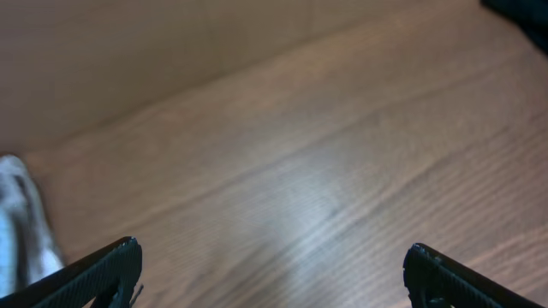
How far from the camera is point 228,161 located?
1.236ft

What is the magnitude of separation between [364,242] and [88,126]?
41.1 cm

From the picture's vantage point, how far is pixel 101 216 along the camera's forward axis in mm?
355

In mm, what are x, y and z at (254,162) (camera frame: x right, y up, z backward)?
(-27, -10, -375)

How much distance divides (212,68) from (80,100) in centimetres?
17.7

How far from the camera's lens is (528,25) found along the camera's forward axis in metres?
0.437

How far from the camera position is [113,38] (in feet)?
0.971

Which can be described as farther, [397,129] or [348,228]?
[397,129]

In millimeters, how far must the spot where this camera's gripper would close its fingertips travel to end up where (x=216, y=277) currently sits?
262

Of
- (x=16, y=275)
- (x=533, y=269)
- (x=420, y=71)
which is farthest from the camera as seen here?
(x=420, y=71)

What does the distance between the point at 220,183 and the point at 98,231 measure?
0.163 meters

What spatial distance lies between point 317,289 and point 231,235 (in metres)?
0.118

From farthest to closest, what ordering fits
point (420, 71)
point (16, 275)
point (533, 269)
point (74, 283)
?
point (420, 71) > point (533, 269) > point (16, 275) > point (74, 283)

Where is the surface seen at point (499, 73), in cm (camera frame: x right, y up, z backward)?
(33.7, 12.2, -41.3)

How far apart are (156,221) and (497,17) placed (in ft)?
1.997

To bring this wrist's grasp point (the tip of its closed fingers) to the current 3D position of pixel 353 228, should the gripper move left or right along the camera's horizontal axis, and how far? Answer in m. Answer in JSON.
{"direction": "right", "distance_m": 0.096}

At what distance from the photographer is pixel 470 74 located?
414 mm

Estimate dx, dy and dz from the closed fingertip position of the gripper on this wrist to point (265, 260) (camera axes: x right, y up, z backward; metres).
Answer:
(-0.011, -0.092, -0.234)

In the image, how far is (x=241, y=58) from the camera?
0.418 meters

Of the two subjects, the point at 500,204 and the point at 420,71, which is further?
the point at 420,71

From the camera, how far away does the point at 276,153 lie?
378 millimetres

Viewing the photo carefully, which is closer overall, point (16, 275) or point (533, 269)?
point (16, 275)

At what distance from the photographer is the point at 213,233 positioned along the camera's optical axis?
1.122 ft

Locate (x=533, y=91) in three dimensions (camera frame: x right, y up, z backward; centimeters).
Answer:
(37.3, 9.1, -39.9)

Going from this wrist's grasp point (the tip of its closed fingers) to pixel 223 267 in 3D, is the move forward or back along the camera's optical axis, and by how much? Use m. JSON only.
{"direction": "forward", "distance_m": 0.232}

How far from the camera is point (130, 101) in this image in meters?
0.394

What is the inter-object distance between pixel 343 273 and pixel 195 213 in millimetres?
193
